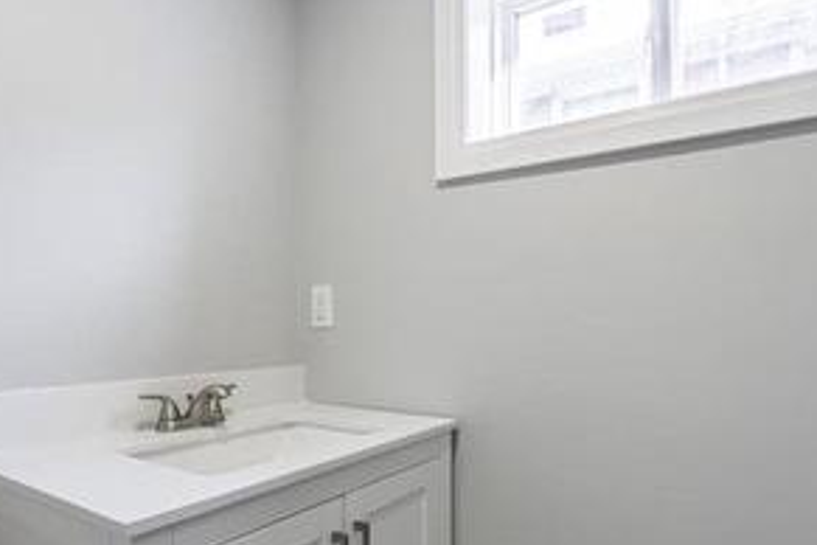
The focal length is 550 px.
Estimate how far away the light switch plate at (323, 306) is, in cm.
161.3
